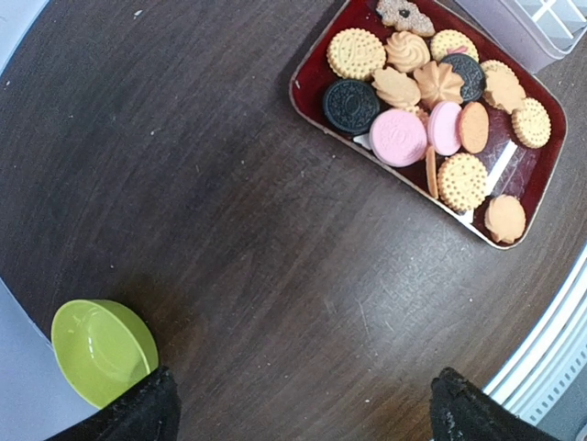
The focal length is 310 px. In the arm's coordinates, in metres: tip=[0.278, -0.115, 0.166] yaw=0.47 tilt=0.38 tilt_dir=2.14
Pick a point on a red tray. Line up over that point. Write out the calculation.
Red tray: at (525, 178)
Where the gripper would land: (312, 284)
Gap right in the picture ≈ 0.201 m
Gap up in the picture ≈ 0.094 m
Picture right, in the arm's axes = (cos(yaw), sin(yaw)) = (cos(0.47), sin(0.47)) = (0.892, 0.453)
Picture up, in the arm's axes = (-sin(yaw), cos(yaw)) = (-0.453, 0.892)
Move = gap right · picture right + gap up · picture up = 0.201 · (0.892, 0.453) + 0.094 · (-0.453, 0.892) = (0.137, 0.175) m
Goal = tip + move = (0.278, -0.115) + (0.137, 0.175) = (0.415, 0.060) m
Length of the move = √(0.137² + 0.175²) = 0.222 m
Lined up before the move (within 0.02 m)? 0.222 ≥ 0.02, so no
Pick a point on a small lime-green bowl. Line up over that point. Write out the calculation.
Small lime-green bowl: at (105, 348)
Where the gripper would land: (312, 284)
Gap right in the picture ≈ -0.203 m
Gap up in the picture ≈ -0.073 m
Picture right, in the arm's axes = (cos(yaw), sin(yaw)) = (cos(0.47), sin(0.47)) = (0.892, 0.453)
Picture up, in the arm's axes = (-sin(yaw), cos(yaw)) = (-0.453, 0.892)
Move = gap right · picture right + gap up · picture up = -0.203 · (0.892, 0.453) + (-0.073) · (-0.453, 0.892) = (-0.148, -0.157) m
Goal = tip + move = (0.278, -0.115) + (-0.148, -0.157) = (0.130, -0.272) m
Length of the move = √((-0.148)² + (-0.157)²) = 0.216 m
Lined up before the move (within 0.02 m)? 0.216 ≥ 0.02, so no
